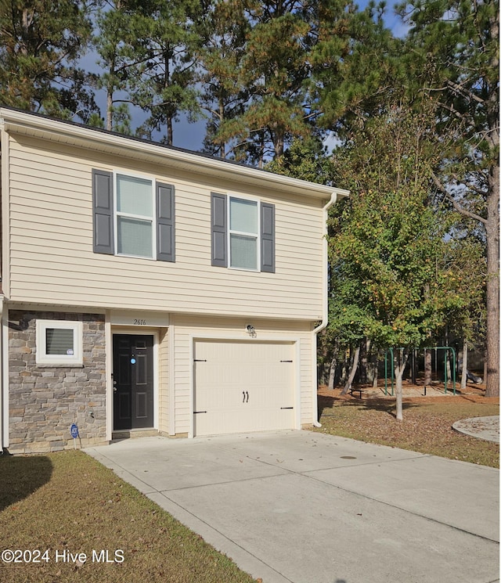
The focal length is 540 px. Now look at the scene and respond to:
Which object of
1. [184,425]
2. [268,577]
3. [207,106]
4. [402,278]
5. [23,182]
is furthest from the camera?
[207,106]

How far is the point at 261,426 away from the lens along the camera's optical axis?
11.1 metres

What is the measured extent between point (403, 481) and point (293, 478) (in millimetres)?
1401

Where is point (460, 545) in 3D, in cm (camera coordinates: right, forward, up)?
(182, 467, -220)

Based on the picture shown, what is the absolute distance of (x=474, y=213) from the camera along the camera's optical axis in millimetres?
20719

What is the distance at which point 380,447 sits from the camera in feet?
30.3

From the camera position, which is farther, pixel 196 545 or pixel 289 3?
pixel 289 3

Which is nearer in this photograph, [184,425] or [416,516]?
[416,516]

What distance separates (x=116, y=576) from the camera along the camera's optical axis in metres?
3.93

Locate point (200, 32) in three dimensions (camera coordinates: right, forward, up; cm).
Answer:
(-192, 2045, 984)

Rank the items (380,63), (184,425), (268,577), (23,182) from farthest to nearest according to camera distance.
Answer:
(380,63)
(184,425)
(23,182)
(268,577)

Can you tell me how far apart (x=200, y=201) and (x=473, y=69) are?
503 inches

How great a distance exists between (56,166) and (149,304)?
275 cm

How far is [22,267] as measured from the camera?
8266 millimetres

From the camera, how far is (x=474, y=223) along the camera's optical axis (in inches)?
853

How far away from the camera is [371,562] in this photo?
430 cm

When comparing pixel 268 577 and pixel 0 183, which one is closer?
pixel 268 577

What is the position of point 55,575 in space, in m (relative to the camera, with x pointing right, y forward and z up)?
(-1.42, 3.92, -2.07)

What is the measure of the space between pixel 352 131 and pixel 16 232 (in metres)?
13.5

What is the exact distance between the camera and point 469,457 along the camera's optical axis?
8.38 metres

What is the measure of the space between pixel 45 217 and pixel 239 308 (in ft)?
12.9

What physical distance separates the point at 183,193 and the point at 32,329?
11.9 feet

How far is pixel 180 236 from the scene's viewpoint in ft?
32.7
